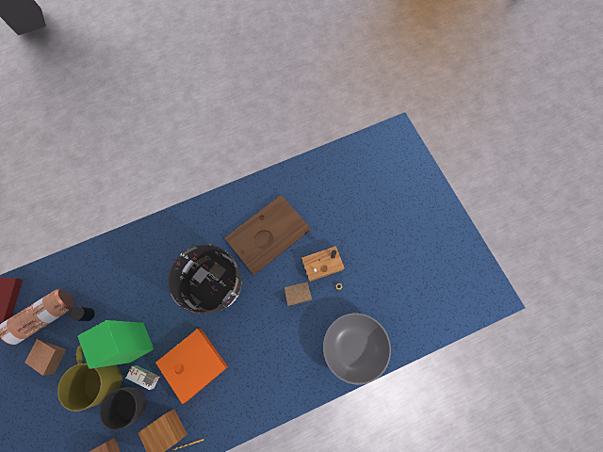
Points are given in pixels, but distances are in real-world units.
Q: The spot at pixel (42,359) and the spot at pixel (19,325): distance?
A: 8.4 centimeters
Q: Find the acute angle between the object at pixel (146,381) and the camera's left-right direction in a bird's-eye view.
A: 23 degrees
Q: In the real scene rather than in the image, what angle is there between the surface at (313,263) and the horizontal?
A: 1 degree
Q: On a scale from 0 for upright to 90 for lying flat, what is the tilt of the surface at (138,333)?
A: 0 degrees
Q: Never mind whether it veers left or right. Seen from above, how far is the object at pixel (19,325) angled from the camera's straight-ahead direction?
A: 60 degrees
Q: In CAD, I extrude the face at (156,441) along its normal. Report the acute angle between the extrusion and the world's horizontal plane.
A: 90 degrees
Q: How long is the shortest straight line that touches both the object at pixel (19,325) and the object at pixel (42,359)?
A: 1.5 centimeters
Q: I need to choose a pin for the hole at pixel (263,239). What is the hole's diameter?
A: 4.5 centimeters
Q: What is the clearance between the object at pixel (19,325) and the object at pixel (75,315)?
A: 1.4 centimeters
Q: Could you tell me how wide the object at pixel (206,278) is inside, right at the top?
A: 13.1 centimeters
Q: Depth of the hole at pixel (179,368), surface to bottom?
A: 0.5 centimeters
